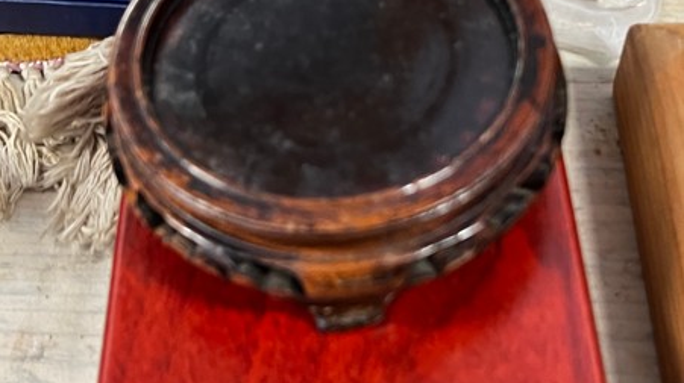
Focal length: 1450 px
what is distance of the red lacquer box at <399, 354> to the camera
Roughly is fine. 15 inches, roughly.
